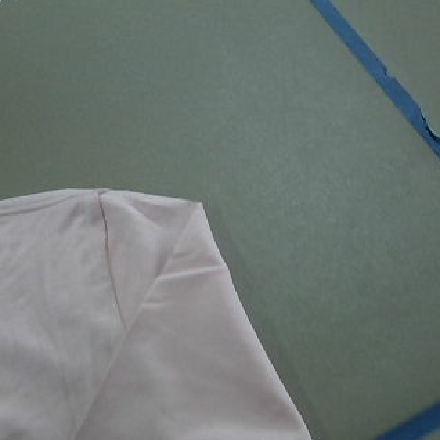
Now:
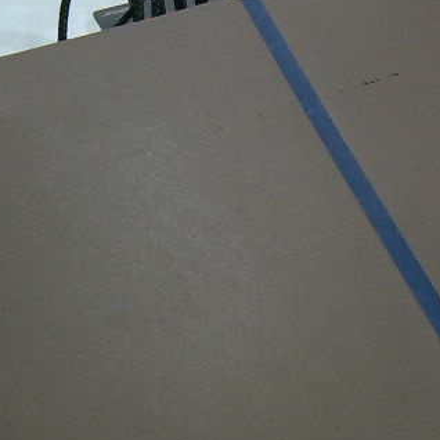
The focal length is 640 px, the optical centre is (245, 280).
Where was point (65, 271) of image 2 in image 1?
[117, 80]
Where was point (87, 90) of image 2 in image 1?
out of view
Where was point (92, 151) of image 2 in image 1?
[127, 7]
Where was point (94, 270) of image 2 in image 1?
[134, 75]
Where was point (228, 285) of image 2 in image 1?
[219, 64]
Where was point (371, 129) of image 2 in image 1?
out of view
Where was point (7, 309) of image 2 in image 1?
[86, 107]
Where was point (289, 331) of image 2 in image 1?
[259, 82]
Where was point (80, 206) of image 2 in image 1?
[123, 41]
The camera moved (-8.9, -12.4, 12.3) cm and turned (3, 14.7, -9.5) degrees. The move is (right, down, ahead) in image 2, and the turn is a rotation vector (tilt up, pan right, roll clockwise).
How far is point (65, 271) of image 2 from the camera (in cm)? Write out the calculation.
In image 1: (117, 80)
Lens distortion: small
Corrected for the turn = (117, 80) rotated by (-3, -14.7, 9.5) degrees = (-27, 68)
Parallax in y = 68 − 271 = -203 px
Pixels from centre = 68 − 280 = -212 px
Depth = (focal length × move down − pixels from centre × move ahead) ÷ parallax = (640 × (-12.4) − (-212) × 12.3) ÷ (-203) = (-7936 − (-2607.6)) ÷ (-203) = -5328.4 ÷ (-203) = 26.2 cm
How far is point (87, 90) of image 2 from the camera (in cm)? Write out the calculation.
In image 1: out of view, so can't triangulate
Estimated depth ≈ 30.8 cm
